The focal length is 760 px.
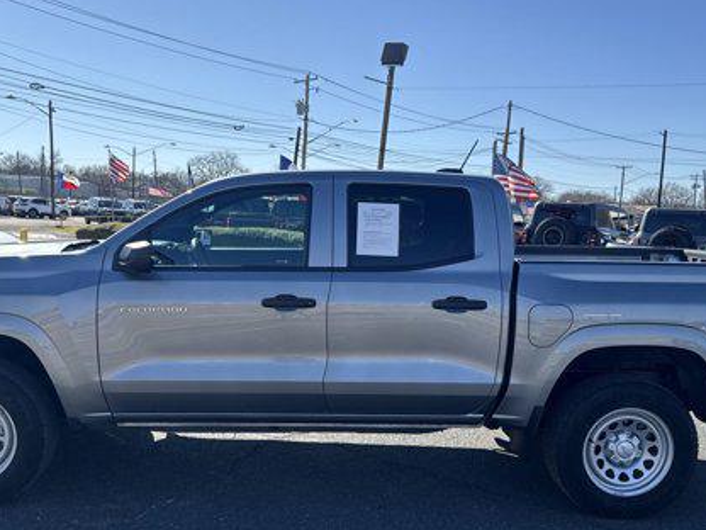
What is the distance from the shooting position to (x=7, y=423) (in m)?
4.14

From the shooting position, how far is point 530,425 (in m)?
4.38

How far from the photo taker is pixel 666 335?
4.29 meters

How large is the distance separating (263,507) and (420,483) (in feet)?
3.56

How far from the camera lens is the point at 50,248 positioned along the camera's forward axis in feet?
14.9

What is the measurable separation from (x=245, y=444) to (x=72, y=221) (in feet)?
177

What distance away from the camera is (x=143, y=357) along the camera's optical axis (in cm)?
413

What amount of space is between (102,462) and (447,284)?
8.59 ft

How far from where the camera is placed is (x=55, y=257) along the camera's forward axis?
164 inches

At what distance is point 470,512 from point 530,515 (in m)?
0.34

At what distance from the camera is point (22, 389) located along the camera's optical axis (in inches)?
161

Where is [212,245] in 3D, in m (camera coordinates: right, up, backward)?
(-0.81, 0.11, -4.34)

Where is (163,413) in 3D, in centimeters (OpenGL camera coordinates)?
(-108, -85, -423)

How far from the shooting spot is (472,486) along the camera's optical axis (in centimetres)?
482

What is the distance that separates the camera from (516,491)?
15.6ft

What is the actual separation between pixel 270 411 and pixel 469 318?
124 centimetres

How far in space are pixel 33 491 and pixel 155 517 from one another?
0.87 meters

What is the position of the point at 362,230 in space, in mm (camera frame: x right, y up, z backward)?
(51, 193, -4299)
